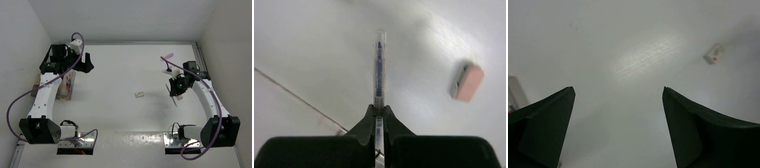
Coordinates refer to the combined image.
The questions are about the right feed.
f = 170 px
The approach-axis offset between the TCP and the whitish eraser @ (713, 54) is 227 mm.
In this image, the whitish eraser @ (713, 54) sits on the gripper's right.
